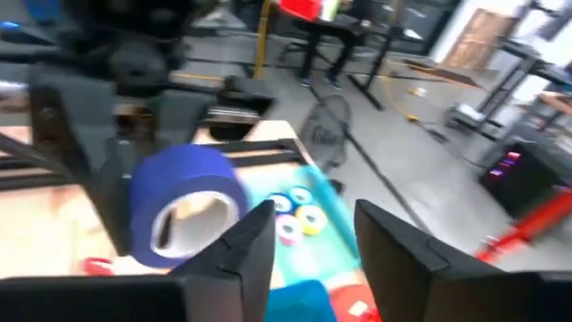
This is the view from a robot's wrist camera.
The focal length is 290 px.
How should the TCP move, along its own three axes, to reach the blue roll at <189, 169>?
Left: 5.6 centimeters; up: 0.8 centimeters; forward: 2.2 centimeters
